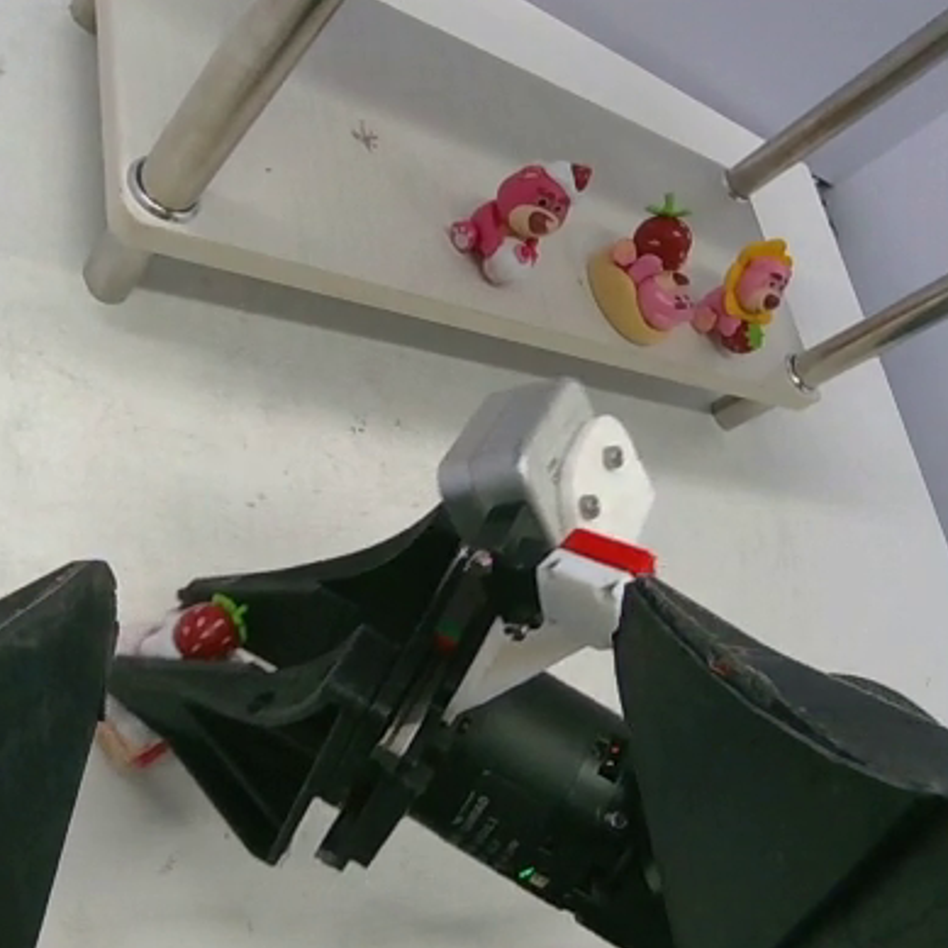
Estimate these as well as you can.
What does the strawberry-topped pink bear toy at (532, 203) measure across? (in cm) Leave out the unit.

3.1

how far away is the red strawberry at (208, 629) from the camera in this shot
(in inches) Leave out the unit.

12.0

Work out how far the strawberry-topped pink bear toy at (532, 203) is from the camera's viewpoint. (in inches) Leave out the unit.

17.8

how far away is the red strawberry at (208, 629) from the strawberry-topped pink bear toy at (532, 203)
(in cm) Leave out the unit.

26.3

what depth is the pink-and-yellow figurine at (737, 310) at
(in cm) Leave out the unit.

57.3

